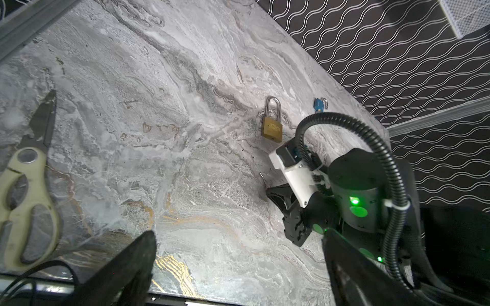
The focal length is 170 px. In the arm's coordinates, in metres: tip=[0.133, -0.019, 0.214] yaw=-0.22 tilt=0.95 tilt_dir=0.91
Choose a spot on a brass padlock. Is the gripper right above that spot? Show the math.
Brass padlock: pixel (271, 125)
Going straight down, the gripper lands at: (169, 224)
Gap right in the image ≈ 0.201 m
Gap up in the image ≈ 0.196 m
Image right, in the arm's axes = (cos(yaw), sin(yaw)) = (cos(-0.22), sin(-0.22)) = (0.976, -0.218)
Image up, in the arm's axes = (-sin(yaw), cos(yaw)) = (0.218, 0.976)
Move = gap right * image right + gap up * image up = 0.201 * (0.976, -0.218) + 0.196 * (0.218, 0.976) = (0.239, 0.147) m
Target = tip + move = (0.133, -0.019) + (0.239, 0.147) = (0.372, 0.128) m
Distance to move = sqrt(0.239^2 + 0.147^2) = 0.281 m
Lined up (within 0.02 m)? 0.281 >= 0.02, so no
